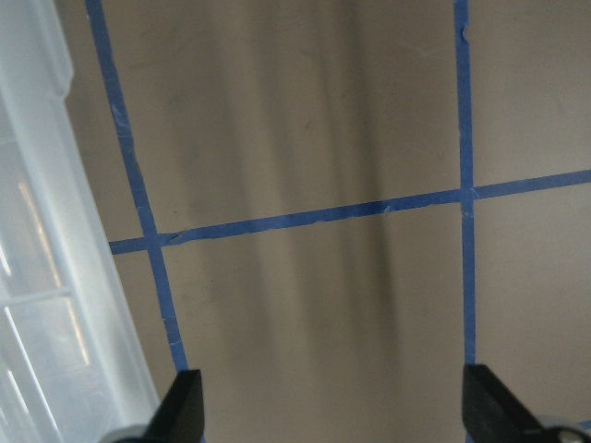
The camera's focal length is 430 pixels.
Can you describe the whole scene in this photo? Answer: The camera looks down on a brownish surface divided into sections by blue tape lines. A translucent plastic container runs along the left side, and dark gripper fingers show at the bottom edge. The area between the fingers is empty apart from the surface itself.
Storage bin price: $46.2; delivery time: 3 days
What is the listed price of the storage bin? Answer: $46.2
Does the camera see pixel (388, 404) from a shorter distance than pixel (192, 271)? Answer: No.
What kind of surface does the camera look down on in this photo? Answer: It is a flat, plain brownish surface marked with crossing lines of blue tape.
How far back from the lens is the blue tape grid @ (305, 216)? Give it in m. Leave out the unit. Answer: 0.320
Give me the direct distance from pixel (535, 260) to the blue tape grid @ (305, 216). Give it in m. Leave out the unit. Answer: 0.192
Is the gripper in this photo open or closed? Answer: It is open
